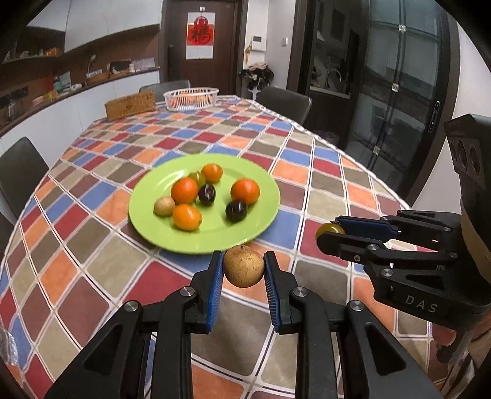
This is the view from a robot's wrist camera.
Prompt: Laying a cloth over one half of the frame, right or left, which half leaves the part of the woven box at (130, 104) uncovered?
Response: Right.

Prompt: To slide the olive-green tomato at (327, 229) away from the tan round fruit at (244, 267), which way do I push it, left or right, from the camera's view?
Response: Right.

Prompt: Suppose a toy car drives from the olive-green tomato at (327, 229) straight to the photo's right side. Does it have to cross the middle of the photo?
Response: No.

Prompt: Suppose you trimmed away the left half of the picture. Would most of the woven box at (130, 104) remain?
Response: No.

